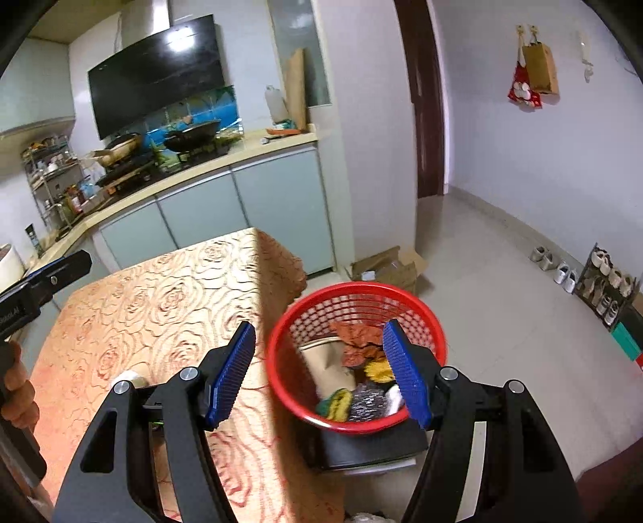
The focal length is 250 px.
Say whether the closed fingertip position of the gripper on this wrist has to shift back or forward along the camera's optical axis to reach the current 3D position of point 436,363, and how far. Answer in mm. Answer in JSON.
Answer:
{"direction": "back", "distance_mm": 48}

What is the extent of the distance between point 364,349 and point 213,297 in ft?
0.790

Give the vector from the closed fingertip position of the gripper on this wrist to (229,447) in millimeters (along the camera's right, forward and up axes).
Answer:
(-87, 49, -139)

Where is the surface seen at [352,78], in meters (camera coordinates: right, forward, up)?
(0.109, 0.645, 0.612)

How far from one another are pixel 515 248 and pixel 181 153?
2140mm

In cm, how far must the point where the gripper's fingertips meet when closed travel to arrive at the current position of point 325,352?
21.1

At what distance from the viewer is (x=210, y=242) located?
0.512m

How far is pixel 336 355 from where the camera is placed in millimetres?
330

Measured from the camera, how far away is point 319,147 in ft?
3.229

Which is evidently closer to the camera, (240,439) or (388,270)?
(240,439)

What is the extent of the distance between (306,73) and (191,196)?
2.394 feet

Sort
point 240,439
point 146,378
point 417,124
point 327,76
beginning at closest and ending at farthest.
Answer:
point 240,439, point 146,378, point 327,76, point 417,124

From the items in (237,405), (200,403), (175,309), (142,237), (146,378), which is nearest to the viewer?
(200,403)

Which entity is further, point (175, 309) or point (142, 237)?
point (142, 237)

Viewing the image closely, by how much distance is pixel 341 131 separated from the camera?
74.5 cm

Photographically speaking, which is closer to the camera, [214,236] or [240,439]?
[240,439]

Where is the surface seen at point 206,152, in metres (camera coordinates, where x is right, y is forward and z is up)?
(-0.589, 1.108, 0.584)

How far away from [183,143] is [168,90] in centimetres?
45.9

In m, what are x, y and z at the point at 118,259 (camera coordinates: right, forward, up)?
(-0.999, 0.935, 0.025)

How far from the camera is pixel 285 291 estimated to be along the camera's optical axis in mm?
634

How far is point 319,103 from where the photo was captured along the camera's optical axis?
2.693 feet

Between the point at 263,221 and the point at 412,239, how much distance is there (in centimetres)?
70.7

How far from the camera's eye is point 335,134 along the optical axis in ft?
2.584

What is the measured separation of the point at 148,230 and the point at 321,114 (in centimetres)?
90.6

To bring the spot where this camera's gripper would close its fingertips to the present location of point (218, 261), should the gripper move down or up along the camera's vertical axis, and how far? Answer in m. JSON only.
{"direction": "up", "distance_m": 0.041}

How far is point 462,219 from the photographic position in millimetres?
1694

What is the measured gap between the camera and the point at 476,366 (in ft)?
2.657
